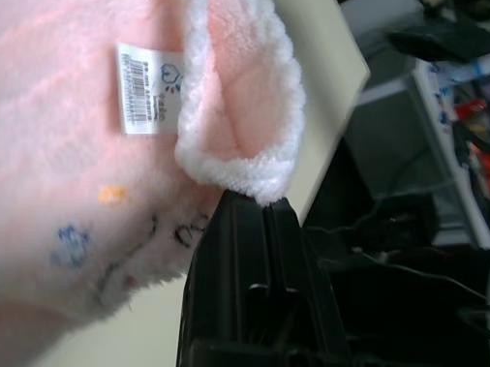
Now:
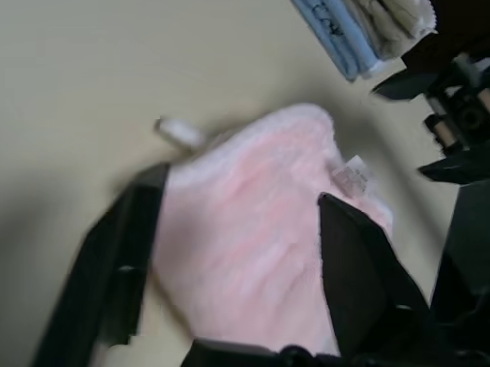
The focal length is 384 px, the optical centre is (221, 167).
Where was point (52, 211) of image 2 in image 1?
out of view
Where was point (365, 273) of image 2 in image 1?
on the gripper
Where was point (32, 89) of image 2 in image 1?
out of view
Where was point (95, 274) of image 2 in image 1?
on the gripper
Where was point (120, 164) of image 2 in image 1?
out of view
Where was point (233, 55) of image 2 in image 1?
out of view
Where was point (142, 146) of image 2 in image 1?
out of view
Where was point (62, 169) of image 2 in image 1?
out of view
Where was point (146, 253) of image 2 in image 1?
on the gripper
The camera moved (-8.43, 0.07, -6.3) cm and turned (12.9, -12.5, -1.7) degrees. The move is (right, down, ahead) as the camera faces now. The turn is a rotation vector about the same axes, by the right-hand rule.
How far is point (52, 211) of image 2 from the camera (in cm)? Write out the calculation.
Match in image 1: out of view, so can't triangulate
Depth ≈ 17.3 cm
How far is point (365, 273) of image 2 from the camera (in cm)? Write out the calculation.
Match in image 1: it moves with the camera, so can't triangulate
Depth ≈ 9.0 cm
